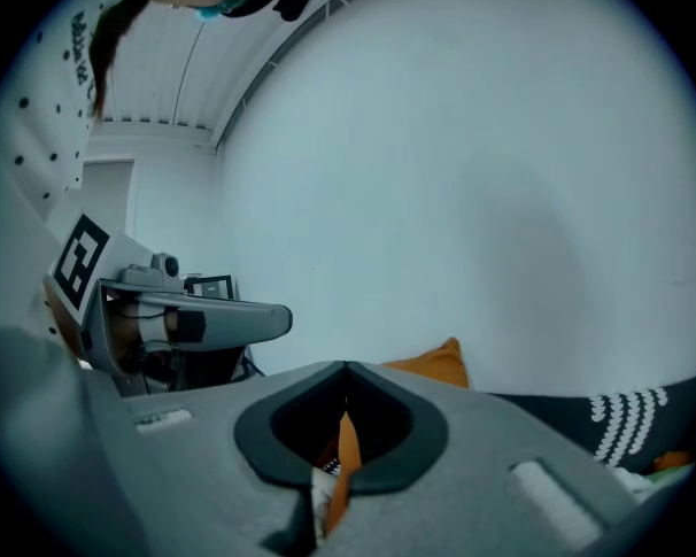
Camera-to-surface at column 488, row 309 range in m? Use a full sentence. Looking through the camera, the surface at column 488, row 309 is about 0.343 meters away.
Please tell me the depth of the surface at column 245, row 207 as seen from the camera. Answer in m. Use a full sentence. The surface at column 245, row 207 has a depth from the camera of 1.127 meters.
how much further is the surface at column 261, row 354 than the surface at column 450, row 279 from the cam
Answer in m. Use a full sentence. The depth offset of the surface at column 261, row 354 relative to the surface at column 450, row 279 is 0.894 meters.
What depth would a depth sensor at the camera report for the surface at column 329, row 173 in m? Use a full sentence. Along the camera's viewing axis, the surface at column 329, row 173 is 0.594 meters out.
